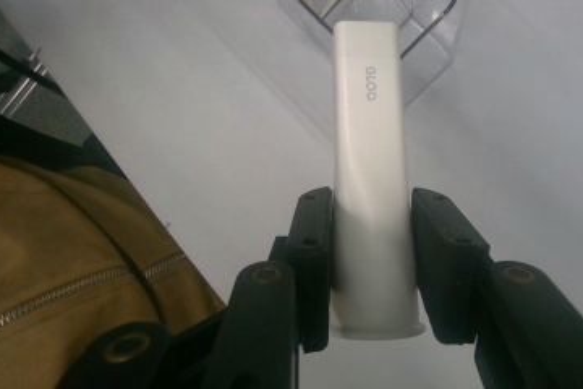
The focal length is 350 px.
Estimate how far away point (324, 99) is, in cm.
25.0
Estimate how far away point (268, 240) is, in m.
0.258
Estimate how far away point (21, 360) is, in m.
0.212
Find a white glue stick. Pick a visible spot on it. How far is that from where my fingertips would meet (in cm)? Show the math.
Where the fingertips would meet: pixel (361, 214), depth ≈ 11.2 cm
White glue stick: pixel (374, 284), depth ≈ 8.8 cm
Ahead = object depth - fingertip depth = 8.8 - 11.2 = -2.4 cm
Right of the fingertips ≈ 0.2 cm
Down from the fingertips ≈ 1.6 cm
Straight-line distance = √(ahead² + right² + down²) = √((-2.4)² + 0.2² + 1.6²) = 2.9 cm
